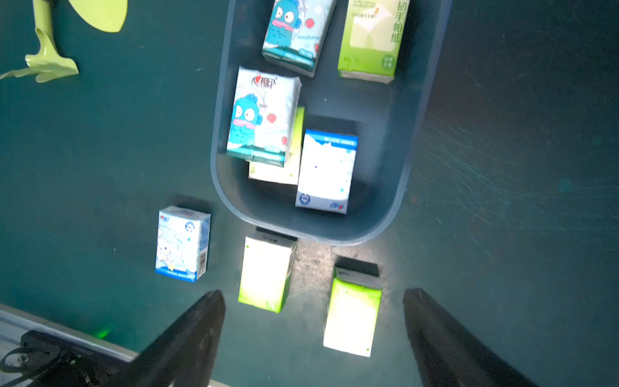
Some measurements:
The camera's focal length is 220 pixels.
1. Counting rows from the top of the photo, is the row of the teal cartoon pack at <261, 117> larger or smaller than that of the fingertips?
smaller
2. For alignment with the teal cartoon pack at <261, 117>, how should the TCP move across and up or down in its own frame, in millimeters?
left by 43 mm / up by 52 mm
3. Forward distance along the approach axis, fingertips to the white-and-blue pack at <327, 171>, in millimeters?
138 mm
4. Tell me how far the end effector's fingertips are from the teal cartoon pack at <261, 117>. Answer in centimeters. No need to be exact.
15 cm
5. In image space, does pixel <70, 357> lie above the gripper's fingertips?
no
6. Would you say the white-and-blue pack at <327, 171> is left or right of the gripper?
right
